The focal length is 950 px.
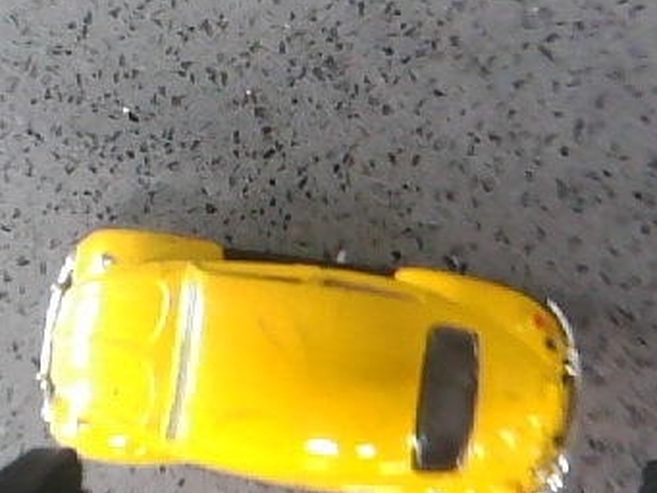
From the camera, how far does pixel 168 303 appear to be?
0.187 meters

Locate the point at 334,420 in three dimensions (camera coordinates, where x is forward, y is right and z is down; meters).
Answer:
(0.168, 0.001, 0.031)

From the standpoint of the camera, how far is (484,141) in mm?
205

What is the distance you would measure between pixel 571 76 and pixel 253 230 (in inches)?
3.03

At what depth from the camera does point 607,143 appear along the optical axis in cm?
19.9

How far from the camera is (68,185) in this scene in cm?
22.5

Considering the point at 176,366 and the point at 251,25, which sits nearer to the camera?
the point at 176,366

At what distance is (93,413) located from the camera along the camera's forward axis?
0.628ft

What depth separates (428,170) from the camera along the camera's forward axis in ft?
0.679

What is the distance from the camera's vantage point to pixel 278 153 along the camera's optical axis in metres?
0.215

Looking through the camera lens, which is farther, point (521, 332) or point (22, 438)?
point (22, 438)

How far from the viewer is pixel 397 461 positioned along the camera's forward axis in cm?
16.8

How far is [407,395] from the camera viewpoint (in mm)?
169

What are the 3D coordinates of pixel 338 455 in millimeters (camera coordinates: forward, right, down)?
(168, 2, 37)

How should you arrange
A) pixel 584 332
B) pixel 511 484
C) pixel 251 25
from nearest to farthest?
pixel 511 484 < pixel 584 332 < pixel 251 25

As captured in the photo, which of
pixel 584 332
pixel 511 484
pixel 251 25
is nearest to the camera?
pixel 511 484

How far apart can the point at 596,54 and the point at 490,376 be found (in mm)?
75

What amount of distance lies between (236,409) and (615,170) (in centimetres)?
9.3

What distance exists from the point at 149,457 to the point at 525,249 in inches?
3.50

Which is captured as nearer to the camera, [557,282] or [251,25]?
[557,282]

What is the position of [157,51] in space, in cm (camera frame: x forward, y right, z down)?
(22.4, -4.0, -4.5)

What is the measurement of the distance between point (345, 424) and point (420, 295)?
0.093 ft
